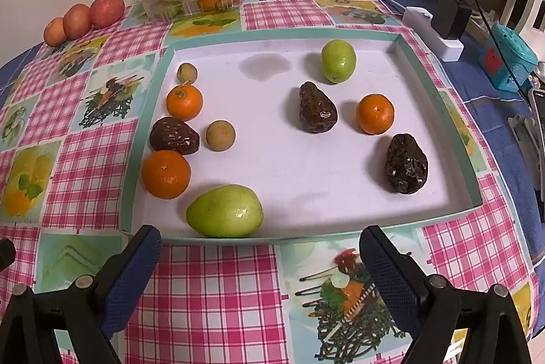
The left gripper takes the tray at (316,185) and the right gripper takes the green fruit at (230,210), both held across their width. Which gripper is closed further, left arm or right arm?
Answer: right arm
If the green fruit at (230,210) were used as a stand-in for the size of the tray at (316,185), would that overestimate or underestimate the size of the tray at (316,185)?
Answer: underestimate
